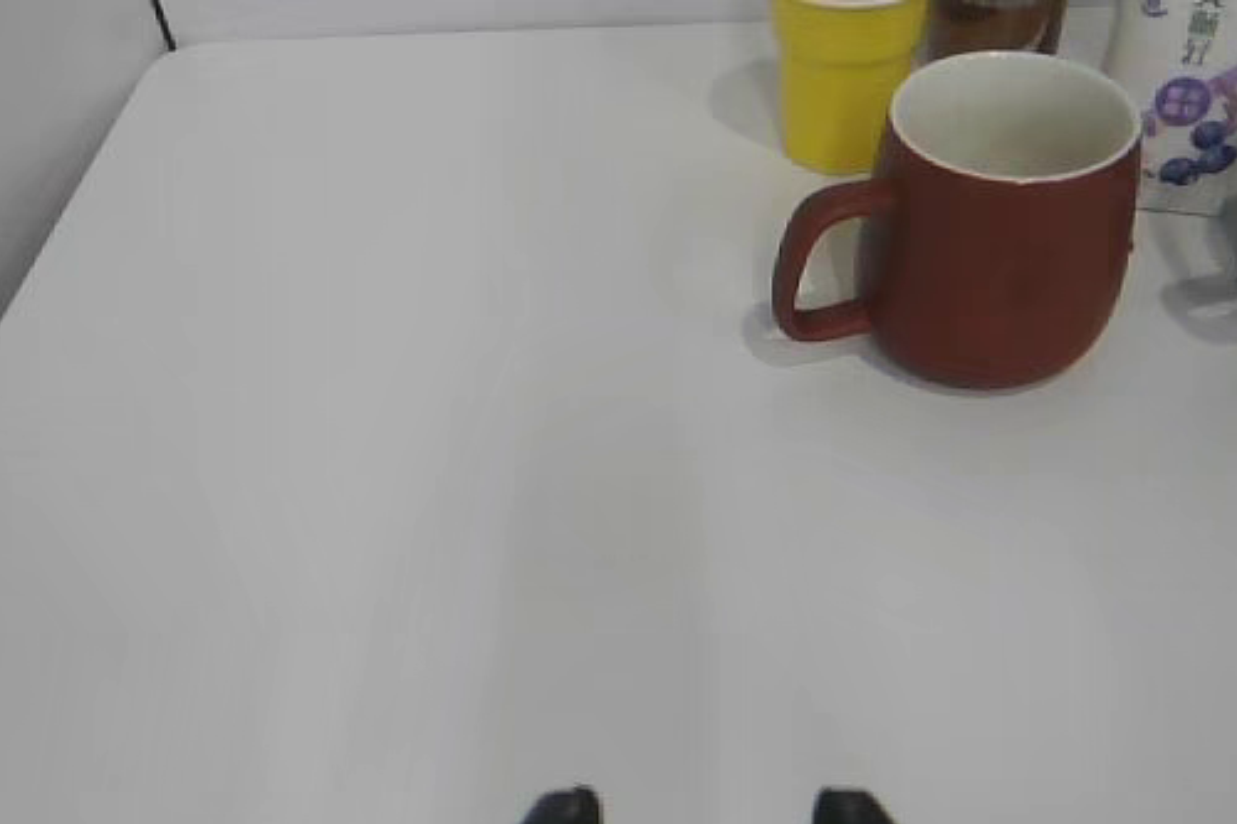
Sweeping your gaze from the left side of the picture, which of the red cup at (995,209) or the bottle at (1193,60) would you notice later?

The bottle.

Suppose the bottle at (1193,60) is centered in the frame; which way should the camera turn to center the yellow paper cup at (847,48) instead, right or left?

Left.

If paint floods the photo upward from the bottom, does the red cup at (995,209) stay clear of it longer than the yellow paper cup at (847,48)?

No.

Between saying the red cup at (995,209) is on the photo's right and saying it is on the photo's left, which is the mistake, the second or the first?

The second.

To push the yellow paper cup at (847,48) off the farther of the photo's left and right edges, which side of it do I poke, right or left?

Right.

